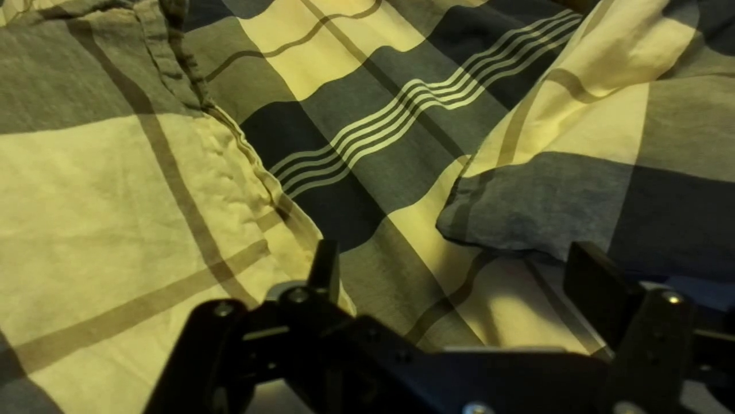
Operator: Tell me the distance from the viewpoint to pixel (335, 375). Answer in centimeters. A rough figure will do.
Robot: 10
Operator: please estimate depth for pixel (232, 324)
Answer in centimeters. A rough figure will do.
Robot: 10
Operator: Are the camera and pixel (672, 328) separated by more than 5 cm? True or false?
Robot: true
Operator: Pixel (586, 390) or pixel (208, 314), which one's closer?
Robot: pixel (586, 390)
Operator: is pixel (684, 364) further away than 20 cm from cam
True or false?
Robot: false
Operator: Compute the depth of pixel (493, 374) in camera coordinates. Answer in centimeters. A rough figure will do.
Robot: 9
